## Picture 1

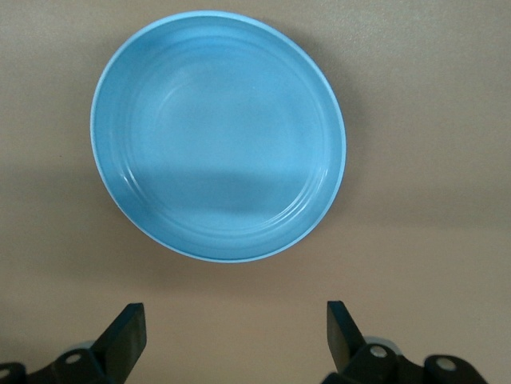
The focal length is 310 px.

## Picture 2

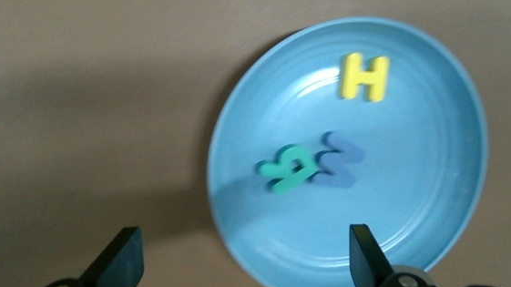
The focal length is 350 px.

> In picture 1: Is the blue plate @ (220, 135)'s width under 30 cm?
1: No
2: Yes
2
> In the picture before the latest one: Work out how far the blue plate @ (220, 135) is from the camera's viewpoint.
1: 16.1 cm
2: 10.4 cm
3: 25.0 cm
3
